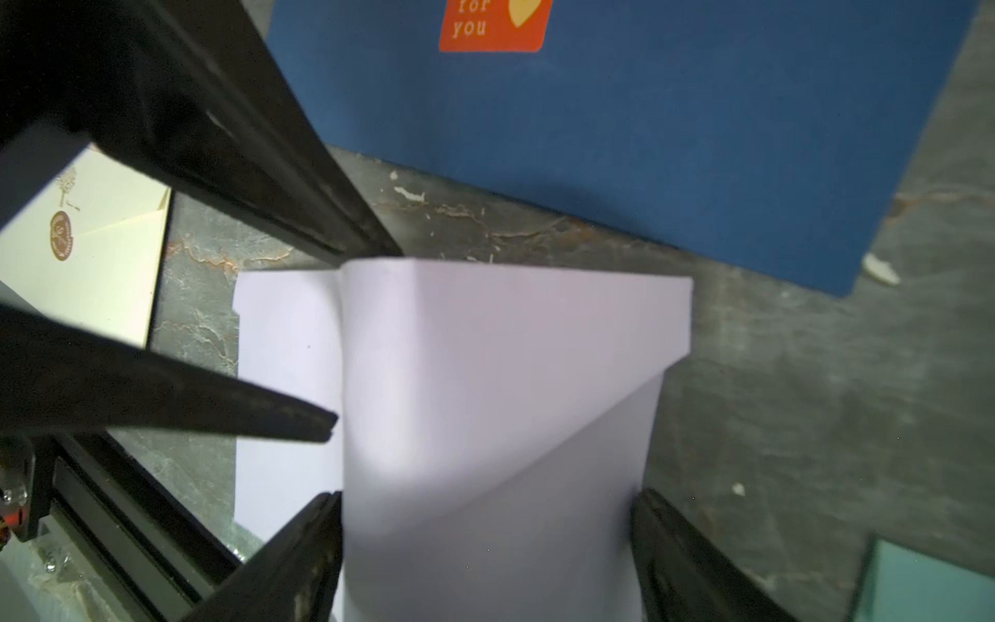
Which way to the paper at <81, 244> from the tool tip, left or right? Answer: Left
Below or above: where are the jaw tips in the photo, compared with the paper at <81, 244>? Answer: Below
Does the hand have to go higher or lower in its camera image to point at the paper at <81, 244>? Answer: Up
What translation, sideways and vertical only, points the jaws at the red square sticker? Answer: 0.4 centimetres to the left / 11.5 centimetres up
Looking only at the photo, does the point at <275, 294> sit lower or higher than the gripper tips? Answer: Higher
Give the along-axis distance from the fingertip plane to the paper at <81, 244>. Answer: About 14.7 centimetres
